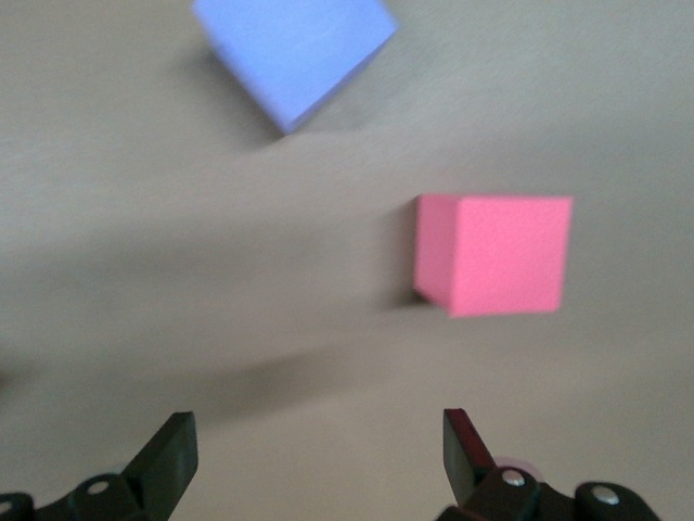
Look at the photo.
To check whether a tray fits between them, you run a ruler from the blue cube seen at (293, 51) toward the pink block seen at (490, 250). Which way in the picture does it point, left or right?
right
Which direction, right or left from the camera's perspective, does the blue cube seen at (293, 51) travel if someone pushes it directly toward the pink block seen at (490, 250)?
right
